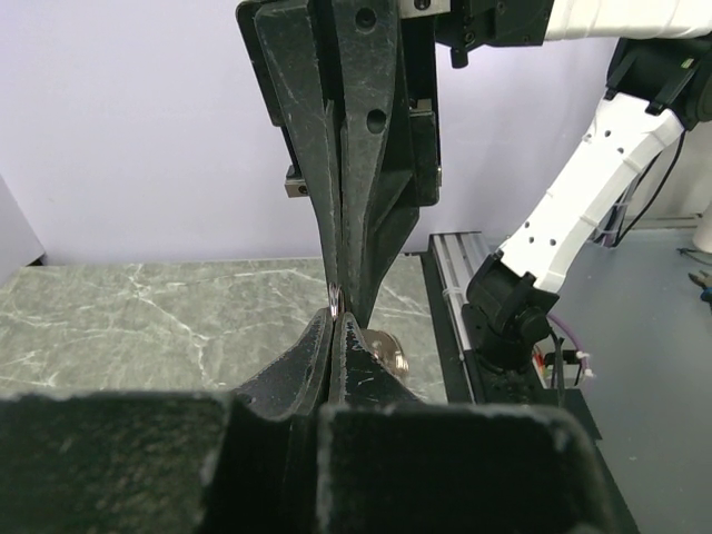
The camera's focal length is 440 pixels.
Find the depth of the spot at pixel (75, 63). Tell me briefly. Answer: 60.9 cm, roughly.
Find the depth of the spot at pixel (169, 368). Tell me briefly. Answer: 57.1 cm, roughly.
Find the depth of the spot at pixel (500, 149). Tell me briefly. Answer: 69.5 cm, roughly.
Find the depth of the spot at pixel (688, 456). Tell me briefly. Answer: 45.0 cm, roughly.
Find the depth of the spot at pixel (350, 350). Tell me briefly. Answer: 10.5 cm, roughly.
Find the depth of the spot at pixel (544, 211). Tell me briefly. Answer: 44.2 cm, roughly.
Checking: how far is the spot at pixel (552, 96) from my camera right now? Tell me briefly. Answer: 64.5 cm from the camera.
